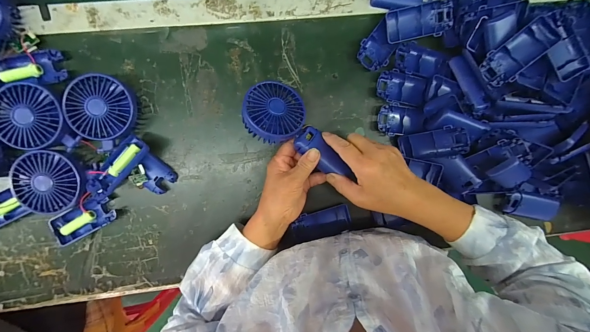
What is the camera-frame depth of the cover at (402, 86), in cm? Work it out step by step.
Edge pixels: (376, 83), (424, 92)
Physical size across the view ~ 7.8 cm
Apparent size = sqrt((424 - 376)**2 + (92 - 83)**2) = 49 px
Focal length ~ 270 px
Depth = focal length * physical size / apparent size = 270 * 7.8 / 49 = 43.0 cm
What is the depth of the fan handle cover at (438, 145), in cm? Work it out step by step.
Edge pixels: (399, 149), (469, 138)
Physical size across the view ~ 11.0 cm
Apparent size = sqrt((469 - 399)**2 + (149 - 138)**2) = 71 px
Depth = focal length * physical size / apparent size = 270 * 11.0 / 71 = 41.8 cm
